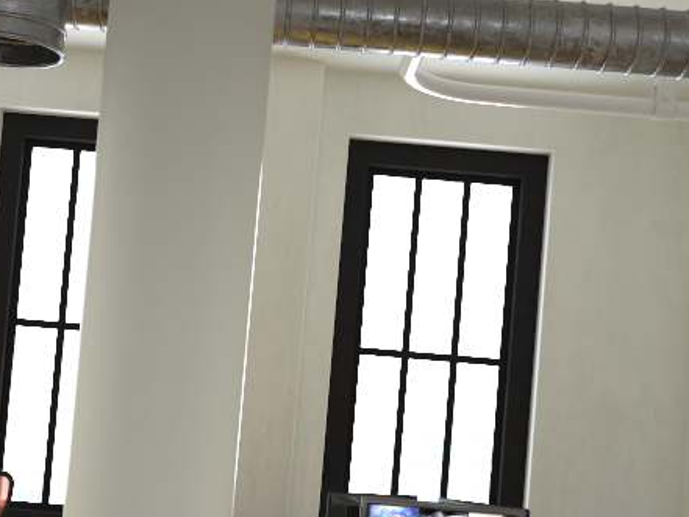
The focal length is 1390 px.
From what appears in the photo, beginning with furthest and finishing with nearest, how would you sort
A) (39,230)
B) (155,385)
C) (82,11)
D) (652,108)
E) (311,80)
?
(39,230)
(311,80)
(652,108)
(82,11)
(155,385)

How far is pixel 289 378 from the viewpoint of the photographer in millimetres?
10397

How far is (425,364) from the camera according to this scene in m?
18.8

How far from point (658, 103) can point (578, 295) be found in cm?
167

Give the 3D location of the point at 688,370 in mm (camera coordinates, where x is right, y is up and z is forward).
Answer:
(2624, -877, 10872)

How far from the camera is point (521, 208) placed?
1116 cm

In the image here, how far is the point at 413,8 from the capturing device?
6.80 metres

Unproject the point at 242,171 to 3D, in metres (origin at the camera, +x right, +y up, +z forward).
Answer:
(-0.31, 0.26, 4.19)

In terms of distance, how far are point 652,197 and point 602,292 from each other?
84cm

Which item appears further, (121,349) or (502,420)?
(502,420)

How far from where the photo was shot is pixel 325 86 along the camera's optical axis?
431 inches

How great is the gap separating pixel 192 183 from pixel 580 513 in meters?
7.29

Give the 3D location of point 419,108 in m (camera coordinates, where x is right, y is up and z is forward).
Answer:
(0.57, 1.15, 10.99)

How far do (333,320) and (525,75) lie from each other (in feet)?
7.71

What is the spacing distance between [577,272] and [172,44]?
720 centimetres

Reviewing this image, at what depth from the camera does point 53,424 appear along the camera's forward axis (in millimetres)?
10757

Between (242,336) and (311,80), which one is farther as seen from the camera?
(311,80)

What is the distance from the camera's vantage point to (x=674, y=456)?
10.8 meters

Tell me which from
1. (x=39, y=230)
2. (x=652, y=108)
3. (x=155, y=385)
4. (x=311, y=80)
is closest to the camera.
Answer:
(x=155, y=385)

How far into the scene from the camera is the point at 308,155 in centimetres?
1063

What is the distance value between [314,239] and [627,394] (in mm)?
2679

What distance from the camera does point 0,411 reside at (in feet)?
35.2

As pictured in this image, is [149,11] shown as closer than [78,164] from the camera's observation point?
Yes
